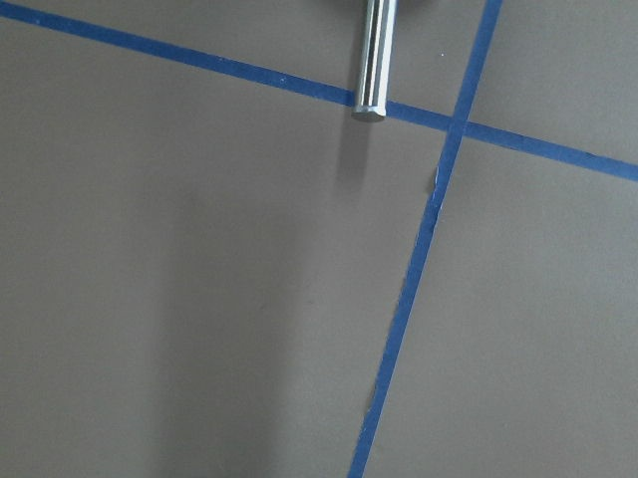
Tell me the distance from the viewpoint to the surface at column 618, row 380. [millimeters] Digits only.
Answer: 309
Let me know the depth of the surface at column 159, row 116. [millimeters] Digits only.
Answer: 308
I'd like the distance from the camera to the surface at column 44, row 41. [millimeters] Digits only.
Answer: 307
Can you tell how far the surface at column 401, row 137 is from the camera? [millimeters] Digits only.
Answer: 302
Please estimate how far the surface at column 618, row 380 lies from the surface at column 159, row 116. [millimeters] Digits only.
Answer: 356
